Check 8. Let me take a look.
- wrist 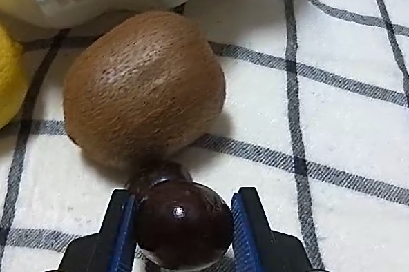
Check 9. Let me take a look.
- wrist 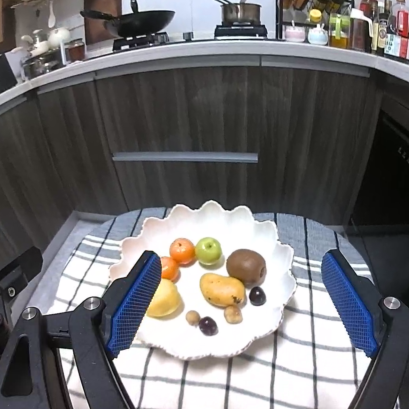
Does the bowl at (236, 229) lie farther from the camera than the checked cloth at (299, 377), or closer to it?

Farther

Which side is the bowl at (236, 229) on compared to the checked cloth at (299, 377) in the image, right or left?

Left

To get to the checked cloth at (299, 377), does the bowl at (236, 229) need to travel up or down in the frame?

Down

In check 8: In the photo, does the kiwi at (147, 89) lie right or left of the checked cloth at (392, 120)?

Left

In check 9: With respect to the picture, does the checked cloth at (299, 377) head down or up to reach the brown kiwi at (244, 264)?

Up

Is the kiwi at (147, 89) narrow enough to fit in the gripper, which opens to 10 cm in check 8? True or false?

True

